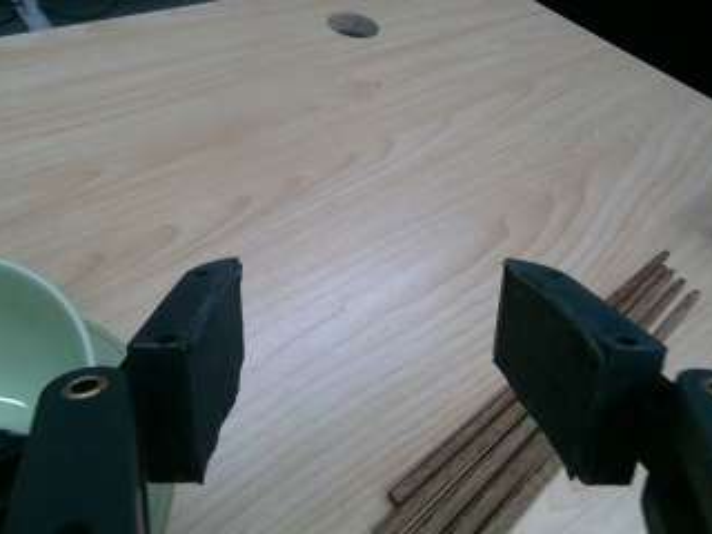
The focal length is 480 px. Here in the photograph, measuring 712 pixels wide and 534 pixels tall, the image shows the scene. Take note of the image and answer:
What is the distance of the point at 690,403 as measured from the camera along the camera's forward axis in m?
0.063

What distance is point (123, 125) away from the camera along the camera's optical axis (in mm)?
306

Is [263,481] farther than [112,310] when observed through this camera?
No

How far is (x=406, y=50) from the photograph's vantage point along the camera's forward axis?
44.2 cm

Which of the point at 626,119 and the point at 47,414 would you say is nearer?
the point at 47,414

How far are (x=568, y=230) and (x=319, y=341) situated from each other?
19.0 centimetres

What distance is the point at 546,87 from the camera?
44.6 cm

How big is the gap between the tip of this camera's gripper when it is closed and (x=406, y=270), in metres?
0.167

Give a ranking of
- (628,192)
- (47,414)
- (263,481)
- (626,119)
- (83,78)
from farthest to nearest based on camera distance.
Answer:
1. (626,119)
2. (628,192)
3. (83,78)
4. (263,481)
5. (47,414)

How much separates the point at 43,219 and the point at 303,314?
0.495ft

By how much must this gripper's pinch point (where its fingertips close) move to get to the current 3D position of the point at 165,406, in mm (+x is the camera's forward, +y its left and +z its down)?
(-44, 30, 14)

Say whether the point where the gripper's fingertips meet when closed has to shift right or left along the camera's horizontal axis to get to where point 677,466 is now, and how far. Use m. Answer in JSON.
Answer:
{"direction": "right", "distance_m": 0.039}

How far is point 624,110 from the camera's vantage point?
0.445 metres

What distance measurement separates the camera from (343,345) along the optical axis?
0.239m

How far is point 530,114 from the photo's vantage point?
41.0cm

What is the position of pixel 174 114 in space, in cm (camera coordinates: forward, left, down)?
(32.3, 12.5, -10.5)

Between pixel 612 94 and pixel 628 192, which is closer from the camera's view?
pixel 628 192

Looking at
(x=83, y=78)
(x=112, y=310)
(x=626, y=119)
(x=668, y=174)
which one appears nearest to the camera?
(x=112, y=310)

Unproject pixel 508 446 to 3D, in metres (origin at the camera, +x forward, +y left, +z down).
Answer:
(0.220, -0.068, 0.080)

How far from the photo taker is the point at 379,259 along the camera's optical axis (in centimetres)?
27.9

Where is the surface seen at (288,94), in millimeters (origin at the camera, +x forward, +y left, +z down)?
(363, 52, -131)

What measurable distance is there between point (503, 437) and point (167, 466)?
184 millimetres

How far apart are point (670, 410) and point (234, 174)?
270 millimetres

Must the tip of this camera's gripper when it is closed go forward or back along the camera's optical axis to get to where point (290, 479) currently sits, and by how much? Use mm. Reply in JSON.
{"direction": "forward", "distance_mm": 83}

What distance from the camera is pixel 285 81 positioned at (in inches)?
14.73

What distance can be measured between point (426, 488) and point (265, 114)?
0.263 m
